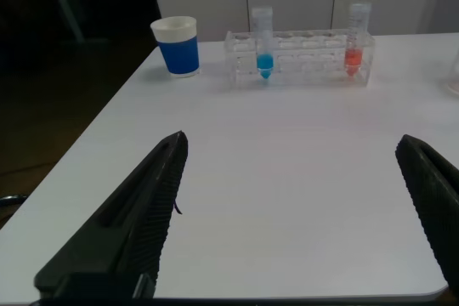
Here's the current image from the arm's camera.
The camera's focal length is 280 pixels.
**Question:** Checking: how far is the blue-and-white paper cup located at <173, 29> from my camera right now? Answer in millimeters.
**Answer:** It's 448 mm away.

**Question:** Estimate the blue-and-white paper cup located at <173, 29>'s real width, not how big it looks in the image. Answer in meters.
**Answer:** 0.06 m wide.

